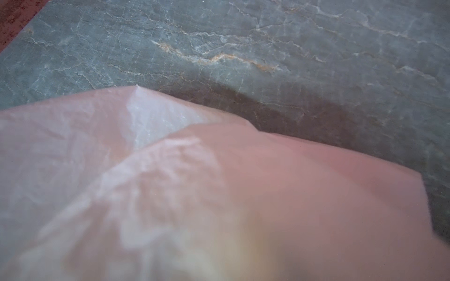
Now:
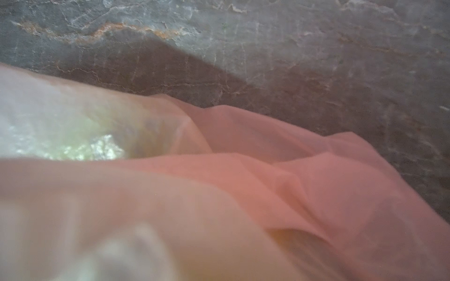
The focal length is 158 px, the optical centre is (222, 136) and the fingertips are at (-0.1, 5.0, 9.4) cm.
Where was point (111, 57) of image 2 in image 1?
[222, 77]
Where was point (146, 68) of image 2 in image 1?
[248, 88]
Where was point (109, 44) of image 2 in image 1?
[222, 67]
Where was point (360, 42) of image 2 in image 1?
[409, 96]
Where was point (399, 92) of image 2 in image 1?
[437, 136]
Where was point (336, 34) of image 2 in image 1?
[391, 88]
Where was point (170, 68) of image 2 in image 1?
[265, 91]
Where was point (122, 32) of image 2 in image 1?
[232, 61]
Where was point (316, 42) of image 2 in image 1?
[376, 91]
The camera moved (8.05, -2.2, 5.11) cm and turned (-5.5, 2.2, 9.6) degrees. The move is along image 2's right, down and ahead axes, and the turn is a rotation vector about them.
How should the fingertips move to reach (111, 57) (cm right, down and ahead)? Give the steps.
Same point in image 1: (222, 77)
Lens distortion: small
Corrected for the turn = (222, 77) rotated by (5.5, -2.2, -9.6) degrees = (204, 60)
Disparity in x = 204 - 111 = 93 px
Pixels from centre = 204 - 222 = -18 px
Depth = (focal length × move right - pixels from centre × move ahead) / disparity = (158 × 8.05 - (-18) × 5.11) / 93 = (1271.9 - (-91.98)) / 93 = 1363.88 / 93 = 14.7 cm
Right of the camera ≈ -10.3 cm
Down from the camera ≈ -6.8 cm
Offset = (right, down, depth) - fingertips = (-10.3, -6.8, 14.7) - (-0.1, 5.0, 9.4) = (-10.2, -11.8, 5.3) cm
Is that point where the fingertips would close? no
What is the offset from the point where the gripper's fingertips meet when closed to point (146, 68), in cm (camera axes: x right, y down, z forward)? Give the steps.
Same point in image 1: (248, 88)
Lens distortion: small
Corrected for the turn = (248, 88) rotated by (5.5, -2.2, -9.6) degrees = (233, 68)
Disparity in x = 233 - 146 = 87 px
Pixels from centre = 233 - 222 = 11 px
Depth = (focal length × move right - pixels from centre × move ahead) / disparity = (158 × 8.05 - 11 × 5.11) / 87 = (1271.9 - 56.21) / 87 = 1215.69 / 87 = 14.0 cm
Right of the camera ≈ -6.6 cm
Down from the camera ≈ -5.6 cm
Offset = (right, down, depth) - fingertips = (-6.6, -5.6, 14.0) - (-0.1, 5.0, 9.4) = (-6.5, -10.6, 4.6) cm
Is that point where the fingertips would close? no
